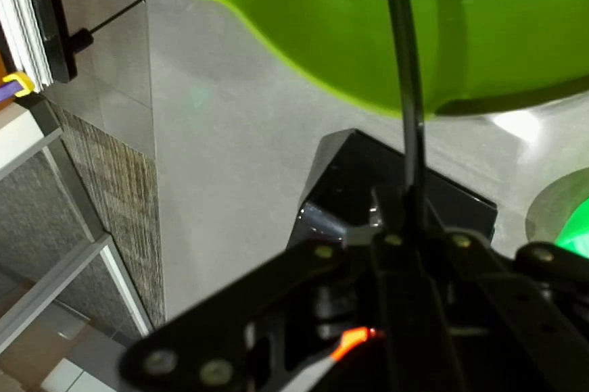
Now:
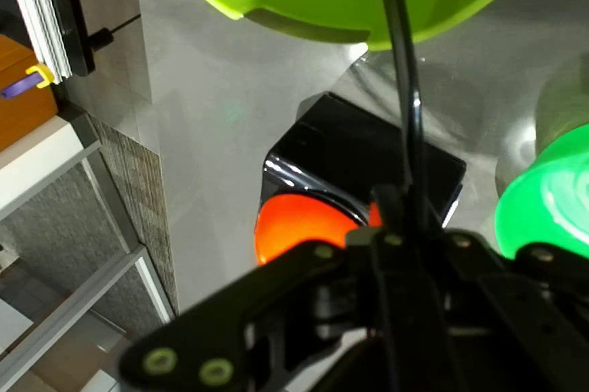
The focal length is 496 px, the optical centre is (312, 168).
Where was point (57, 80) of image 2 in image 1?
[37, 88]
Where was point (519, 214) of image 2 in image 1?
hidden
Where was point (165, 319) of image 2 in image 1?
[133, 307]
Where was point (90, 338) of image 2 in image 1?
[53, 327]
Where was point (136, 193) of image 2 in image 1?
[100, 182]
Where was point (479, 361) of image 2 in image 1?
on the gripper
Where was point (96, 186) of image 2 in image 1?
[58, 175]
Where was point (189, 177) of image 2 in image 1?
[190, 197]
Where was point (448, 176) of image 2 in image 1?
[481, 220]
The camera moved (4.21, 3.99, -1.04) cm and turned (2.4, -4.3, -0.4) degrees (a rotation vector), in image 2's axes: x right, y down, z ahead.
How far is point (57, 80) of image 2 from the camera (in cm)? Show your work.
In image 1: (37, 88)
Lens distortion: small
Corrected for the turn = (37, 88) rotated by (-2.4, 4.3, 0.4) degrees = (86, 110)
Parallax in y = 110 − 80 = 30 px
Pixels from centre = 110 − 168 = -58 px
Depth = (focal length × move down − pixels from centre × move ahead) ÷ parallax = (496 × 3.99 − (-58) × (-1.04)) ÷ 30 = (1979.04 − 60.32) ÷ 30 = 1918.72 ÷ 30 = 64.0 cm
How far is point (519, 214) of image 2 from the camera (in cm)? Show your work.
In image 1: hidden, so can't triangulate
Depth by eye ≈ 27.4 cm
